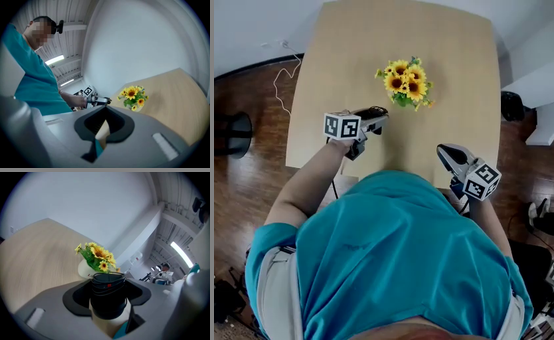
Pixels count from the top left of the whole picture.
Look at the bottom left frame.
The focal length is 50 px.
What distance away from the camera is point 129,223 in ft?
2.90

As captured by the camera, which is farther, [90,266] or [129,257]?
[129,257]

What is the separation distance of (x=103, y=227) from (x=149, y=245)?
2838mm

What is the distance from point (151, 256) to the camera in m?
3.61

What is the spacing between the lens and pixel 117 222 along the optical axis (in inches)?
30.49

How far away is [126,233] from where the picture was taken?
1.03 meters

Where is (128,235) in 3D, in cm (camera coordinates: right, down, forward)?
(51.7, -45.9, 102.0)

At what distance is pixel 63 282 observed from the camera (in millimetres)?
145

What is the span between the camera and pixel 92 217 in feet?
1.84

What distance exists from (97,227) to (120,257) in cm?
80.7

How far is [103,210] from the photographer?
54.6 cm

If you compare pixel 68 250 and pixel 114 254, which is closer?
pixel 68 250

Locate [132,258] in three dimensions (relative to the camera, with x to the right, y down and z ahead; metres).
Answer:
(0.878, 0.101, 1.533)

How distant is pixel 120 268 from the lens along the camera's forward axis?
1.69 m

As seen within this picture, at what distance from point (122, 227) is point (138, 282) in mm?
1041

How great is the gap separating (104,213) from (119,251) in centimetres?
79.1

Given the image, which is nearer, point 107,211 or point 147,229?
point 107,211
